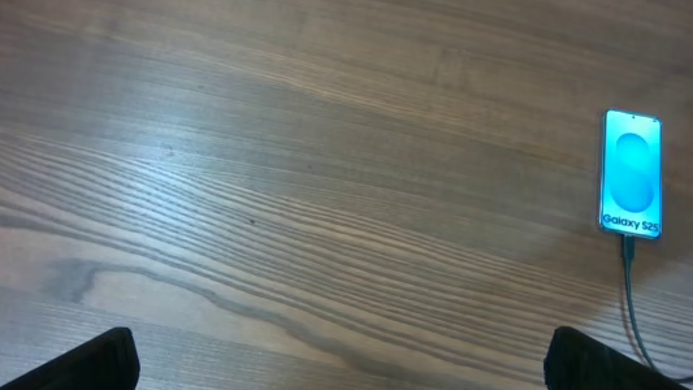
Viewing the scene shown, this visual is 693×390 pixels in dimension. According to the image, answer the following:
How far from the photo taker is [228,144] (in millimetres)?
449

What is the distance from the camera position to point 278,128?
0.46 metres

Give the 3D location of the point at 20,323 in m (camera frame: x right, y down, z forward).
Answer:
(-0.309, 0.122, 0.393)

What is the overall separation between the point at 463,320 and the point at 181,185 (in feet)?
1.05

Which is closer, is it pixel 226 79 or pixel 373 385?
pixel 373 385

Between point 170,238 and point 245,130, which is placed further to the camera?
point 245,130

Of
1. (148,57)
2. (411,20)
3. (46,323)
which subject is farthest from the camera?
(411,20)

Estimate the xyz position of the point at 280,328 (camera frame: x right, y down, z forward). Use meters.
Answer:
(-0.065, 0.131, 0.412)

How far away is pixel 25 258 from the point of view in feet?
1.33

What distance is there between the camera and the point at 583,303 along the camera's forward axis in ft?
1.45

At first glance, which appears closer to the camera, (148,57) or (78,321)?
(78,321)

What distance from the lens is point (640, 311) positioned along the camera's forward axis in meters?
0.45

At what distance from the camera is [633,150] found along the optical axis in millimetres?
485

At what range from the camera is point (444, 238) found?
0.45 metres

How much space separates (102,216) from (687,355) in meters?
0.62

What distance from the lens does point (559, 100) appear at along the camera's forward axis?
1.619 feet

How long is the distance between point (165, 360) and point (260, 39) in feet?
1.16

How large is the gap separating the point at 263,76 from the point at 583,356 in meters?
0.44

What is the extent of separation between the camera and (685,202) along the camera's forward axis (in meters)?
0.48

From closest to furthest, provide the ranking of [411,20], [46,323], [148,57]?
[46,323] → [148,57] → [411,20]

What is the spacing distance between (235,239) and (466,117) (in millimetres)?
285

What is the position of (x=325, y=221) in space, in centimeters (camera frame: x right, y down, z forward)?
(-2.2, 2.8, 43.9)

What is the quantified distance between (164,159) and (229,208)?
0.09 meters
